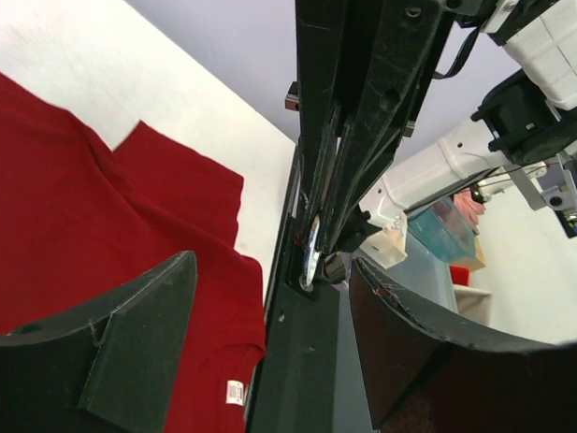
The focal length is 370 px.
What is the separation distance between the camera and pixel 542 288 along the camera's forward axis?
87.45 inches

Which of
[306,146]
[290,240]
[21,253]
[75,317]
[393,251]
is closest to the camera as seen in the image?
[75,317]

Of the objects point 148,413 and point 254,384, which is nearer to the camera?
point 148,413

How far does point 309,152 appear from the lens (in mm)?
177

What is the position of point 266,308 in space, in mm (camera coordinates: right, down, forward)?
(-32, 130, 520)

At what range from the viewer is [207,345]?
418mm

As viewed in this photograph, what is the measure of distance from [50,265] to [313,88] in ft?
1.069

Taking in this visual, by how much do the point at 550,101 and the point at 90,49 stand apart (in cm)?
59.3

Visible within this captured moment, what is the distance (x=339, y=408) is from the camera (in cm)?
52.1

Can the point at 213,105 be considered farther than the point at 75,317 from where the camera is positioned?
Yes

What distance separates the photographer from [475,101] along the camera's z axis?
29.57 inches

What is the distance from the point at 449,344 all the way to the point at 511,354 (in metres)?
0.023

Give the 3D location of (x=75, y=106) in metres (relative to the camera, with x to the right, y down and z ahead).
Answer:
(-0.273, -0.141, 0.465)

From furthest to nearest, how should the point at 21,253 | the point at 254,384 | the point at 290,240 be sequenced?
the point at 290,240
the point at 254,384
the point at 21,253

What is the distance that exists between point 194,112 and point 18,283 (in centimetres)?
39.1

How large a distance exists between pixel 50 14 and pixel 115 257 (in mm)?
377

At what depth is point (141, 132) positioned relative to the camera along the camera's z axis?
1.697 feet

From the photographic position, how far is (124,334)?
83mm

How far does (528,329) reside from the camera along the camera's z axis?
7.031 feet

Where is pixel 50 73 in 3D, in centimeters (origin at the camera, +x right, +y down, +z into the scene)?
(-30.4, -18.3, 46.3)

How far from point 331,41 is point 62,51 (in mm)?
494

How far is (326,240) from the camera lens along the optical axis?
7.30 inches

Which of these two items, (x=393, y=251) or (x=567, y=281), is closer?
(x=393, y=251)
